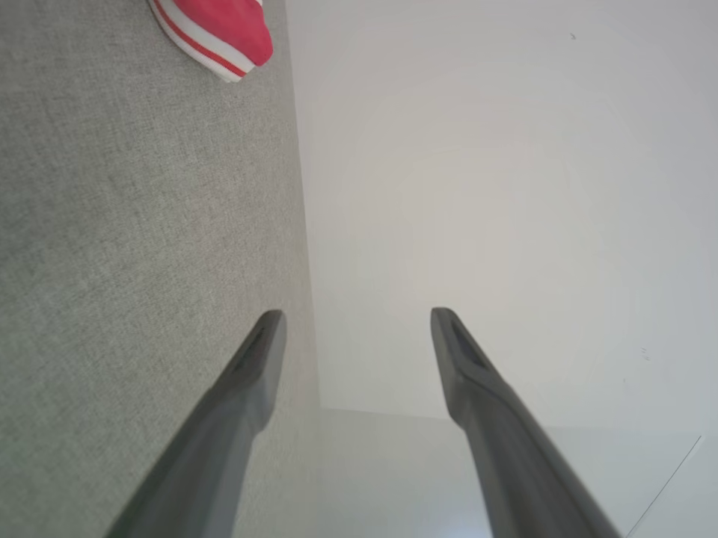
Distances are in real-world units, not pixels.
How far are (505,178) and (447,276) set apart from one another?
0.18 metres

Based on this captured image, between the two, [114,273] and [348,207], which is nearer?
[114,273]

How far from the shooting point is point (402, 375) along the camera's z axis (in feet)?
2.46

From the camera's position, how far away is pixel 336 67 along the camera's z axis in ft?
1.50

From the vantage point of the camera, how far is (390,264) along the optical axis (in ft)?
1.99

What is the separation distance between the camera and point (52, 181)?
118 millimetres

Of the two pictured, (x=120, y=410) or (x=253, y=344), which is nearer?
(x=253, y=344)

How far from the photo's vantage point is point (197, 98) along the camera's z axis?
0.19 metres

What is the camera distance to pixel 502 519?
6.2cm

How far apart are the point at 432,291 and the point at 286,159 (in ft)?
1.24

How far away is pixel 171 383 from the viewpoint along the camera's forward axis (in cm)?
18.2

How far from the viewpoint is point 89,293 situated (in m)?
0.14

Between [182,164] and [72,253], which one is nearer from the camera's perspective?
[72,253]

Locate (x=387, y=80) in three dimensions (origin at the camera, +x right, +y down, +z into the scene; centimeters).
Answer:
(3.5, -24.0, 45.8)

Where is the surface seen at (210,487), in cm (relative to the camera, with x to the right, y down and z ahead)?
(-2.5, 3.7, 6.2)

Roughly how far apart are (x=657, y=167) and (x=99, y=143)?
0.59 metres

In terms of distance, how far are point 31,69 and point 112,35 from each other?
0.04 m

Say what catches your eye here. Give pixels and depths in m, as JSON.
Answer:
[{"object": "garment", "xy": [216, 33], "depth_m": 0.159}]
